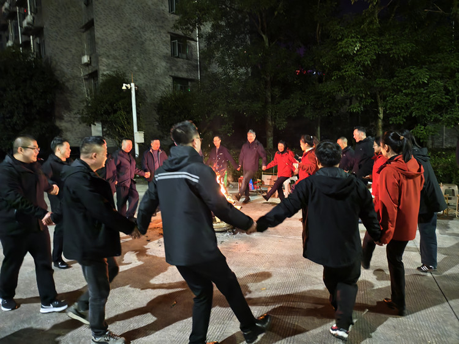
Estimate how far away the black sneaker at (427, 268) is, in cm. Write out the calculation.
Opposite edges: (416, 268), (436, 270)
Real size parallel to the image plane ~ 23.6 cm
Size in the image = sqrt((436 - 416)**2 + (270 - 268)**2) = 20 px
Focal length ~ 310 px
Distance from the camera = focal length * real size / size in the image = 310 * 23.6 / 20 = 365.8 cm
